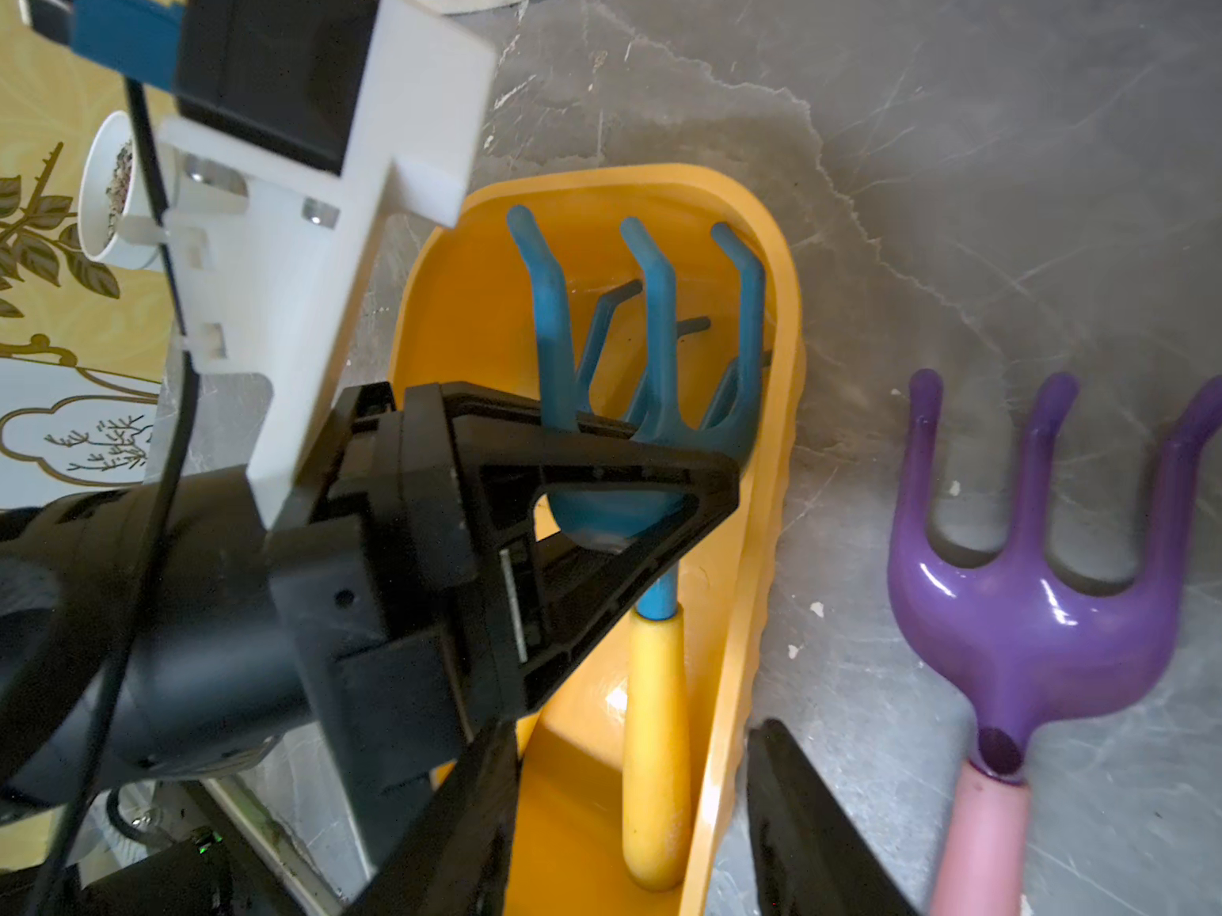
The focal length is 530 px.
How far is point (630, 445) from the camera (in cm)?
13.4
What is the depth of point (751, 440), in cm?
16.2
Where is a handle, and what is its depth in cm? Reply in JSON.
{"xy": [656, 735], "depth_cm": 17.4}
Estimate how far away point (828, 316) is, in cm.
20.1
